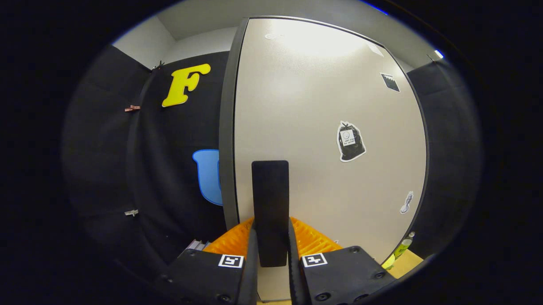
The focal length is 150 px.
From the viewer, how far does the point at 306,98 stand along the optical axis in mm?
161

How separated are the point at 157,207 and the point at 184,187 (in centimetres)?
25.1

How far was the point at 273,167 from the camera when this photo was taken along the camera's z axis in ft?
0.387

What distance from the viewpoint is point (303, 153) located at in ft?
0.518

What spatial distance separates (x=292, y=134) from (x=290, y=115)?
0.085ft

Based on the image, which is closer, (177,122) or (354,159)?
(354,159)

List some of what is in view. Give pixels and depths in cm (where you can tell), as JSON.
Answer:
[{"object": "largest", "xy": [350, 141], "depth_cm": 16.4}, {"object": "yellow-green bottle", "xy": [402, 247]}, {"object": "black upright handle", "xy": [270, 200]}, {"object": "shoe cabinet door", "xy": [323, 125], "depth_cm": 16.2}]

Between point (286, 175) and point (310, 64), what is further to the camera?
point (310, 64)

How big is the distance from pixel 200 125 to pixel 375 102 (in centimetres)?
72.4

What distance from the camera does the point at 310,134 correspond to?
160 mm

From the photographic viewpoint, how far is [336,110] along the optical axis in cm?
16.4

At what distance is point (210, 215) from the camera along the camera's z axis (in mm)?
608

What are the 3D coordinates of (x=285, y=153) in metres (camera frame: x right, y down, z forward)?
(0.015, 0.002, 0.155)

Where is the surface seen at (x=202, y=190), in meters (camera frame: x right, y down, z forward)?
(-0.328, 0.206, 0.617)

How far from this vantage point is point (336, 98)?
16.5 cm

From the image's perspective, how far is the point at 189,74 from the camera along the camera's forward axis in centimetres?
67.5

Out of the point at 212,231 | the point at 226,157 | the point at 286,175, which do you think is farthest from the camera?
the point at 212,231

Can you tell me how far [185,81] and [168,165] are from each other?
1.895 feet
